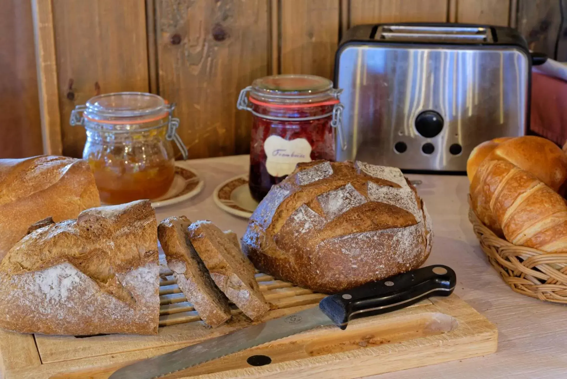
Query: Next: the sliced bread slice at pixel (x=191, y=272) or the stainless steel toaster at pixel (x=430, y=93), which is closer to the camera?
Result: The sliced bread slice.
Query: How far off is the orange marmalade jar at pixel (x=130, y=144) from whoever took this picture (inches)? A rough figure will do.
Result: About 45 inches.
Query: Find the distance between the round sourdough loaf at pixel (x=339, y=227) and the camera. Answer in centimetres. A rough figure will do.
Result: About 94 centimetres.
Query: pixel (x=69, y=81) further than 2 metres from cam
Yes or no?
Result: No.
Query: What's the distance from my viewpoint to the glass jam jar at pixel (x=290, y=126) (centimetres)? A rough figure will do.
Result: About 113 centimetres.
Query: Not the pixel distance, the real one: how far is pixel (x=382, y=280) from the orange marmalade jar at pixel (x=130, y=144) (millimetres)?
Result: About 374 millimetres.
